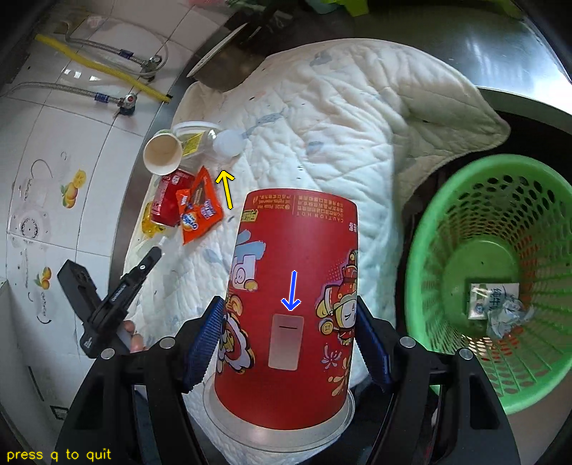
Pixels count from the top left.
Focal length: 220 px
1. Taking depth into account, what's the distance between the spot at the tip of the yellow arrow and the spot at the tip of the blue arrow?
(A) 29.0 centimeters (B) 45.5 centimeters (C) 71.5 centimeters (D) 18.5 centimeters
A
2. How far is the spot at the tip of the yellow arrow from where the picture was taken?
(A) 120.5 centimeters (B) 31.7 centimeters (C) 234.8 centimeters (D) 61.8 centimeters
B
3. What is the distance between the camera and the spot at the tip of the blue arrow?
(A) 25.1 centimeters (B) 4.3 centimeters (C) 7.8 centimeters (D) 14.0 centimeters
C
